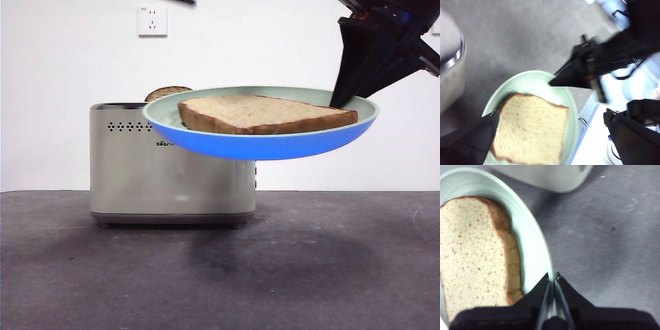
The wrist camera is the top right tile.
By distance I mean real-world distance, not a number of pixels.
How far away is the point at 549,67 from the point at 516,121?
302 mm

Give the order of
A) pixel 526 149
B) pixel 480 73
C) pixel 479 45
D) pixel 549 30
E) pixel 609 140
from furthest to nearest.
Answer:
pixel 549 30 → pixel 609 140 → pixel 479 45 → pixel 480 73 → pixel 526 149

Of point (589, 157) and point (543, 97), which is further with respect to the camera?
point (589, 157)

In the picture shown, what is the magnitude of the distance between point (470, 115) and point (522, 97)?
17.4 cm

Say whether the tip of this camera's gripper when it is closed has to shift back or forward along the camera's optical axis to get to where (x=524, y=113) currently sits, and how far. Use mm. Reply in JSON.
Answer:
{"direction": "forward", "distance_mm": 128}

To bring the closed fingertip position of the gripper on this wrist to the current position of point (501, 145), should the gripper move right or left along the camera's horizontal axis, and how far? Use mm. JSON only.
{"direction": "left", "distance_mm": 75}

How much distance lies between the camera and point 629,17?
0.654ft

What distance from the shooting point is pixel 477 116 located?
36.7cm

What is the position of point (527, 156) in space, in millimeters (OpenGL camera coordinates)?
(-39, -116, -246)

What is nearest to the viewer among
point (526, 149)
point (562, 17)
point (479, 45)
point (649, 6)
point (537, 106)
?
point (649, 6)

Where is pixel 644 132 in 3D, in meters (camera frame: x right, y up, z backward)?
(0.053, -0.029, -0.090)

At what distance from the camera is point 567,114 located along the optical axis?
0.300m

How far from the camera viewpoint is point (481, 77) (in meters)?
0.407

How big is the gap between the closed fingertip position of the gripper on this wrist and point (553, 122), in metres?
0.157

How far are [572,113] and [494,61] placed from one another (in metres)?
0.273

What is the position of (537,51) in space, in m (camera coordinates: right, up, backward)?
(-0.051, 0.105, -0.527)

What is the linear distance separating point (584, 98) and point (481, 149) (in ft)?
1.539

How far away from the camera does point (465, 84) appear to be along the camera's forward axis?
383 mm

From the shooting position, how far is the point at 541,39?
557 millimetres

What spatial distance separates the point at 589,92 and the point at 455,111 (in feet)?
1.352

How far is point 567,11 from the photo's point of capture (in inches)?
27.13

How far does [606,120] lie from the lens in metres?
0.133

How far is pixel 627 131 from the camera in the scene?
10.1cm

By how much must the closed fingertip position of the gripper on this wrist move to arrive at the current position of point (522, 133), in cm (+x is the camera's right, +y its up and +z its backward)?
(-4.7, -5.5, -11.8)

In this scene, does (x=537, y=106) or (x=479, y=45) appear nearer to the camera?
(x=537, y=106)

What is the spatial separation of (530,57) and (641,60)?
1.118 ft
